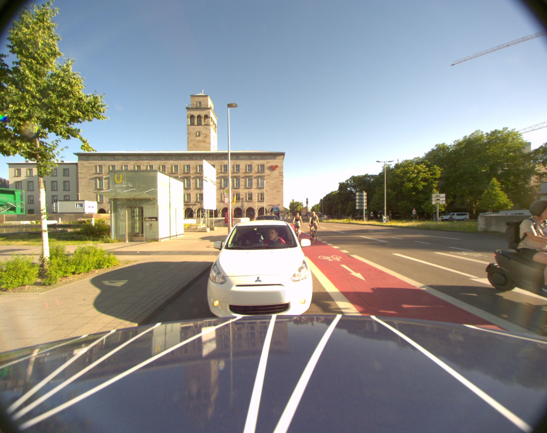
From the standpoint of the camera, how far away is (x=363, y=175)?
240ft

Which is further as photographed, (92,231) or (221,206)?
(221,206)

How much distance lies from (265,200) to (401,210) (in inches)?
1511

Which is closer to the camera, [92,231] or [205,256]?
[205,256]

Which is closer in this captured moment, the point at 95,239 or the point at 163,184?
the point at 163,184

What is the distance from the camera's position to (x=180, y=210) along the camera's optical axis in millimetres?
14236

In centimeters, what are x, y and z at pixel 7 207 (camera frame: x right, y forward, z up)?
(-6340, 4566, 273)

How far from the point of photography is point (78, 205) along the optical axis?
44265 millimetres

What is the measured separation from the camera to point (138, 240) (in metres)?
11.7

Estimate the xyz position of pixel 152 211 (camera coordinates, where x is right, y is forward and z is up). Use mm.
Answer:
(-7172, 11284, 446)

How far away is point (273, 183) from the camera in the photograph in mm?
55995

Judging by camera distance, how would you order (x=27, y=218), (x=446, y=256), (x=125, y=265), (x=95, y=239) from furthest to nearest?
(x=27, y=218) → (x=95, y=239) → (x=446, y=256) → (x=125, y=265)

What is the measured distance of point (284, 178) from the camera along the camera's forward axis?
2216 inches

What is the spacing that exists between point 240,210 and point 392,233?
1920 inches

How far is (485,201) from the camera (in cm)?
2729

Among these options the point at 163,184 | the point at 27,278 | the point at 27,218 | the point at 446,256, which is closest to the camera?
the point at 27,278

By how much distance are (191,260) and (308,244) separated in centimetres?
650

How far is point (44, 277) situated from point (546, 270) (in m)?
9.71

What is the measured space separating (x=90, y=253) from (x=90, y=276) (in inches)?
45.9

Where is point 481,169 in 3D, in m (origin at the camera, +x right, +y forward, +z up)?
(52.88, 49.17, 12.64)

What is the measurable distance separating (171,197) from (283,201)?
4447cm

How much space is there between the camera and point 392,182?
173ft

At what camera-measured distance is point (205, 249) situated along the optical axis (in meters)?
9.57
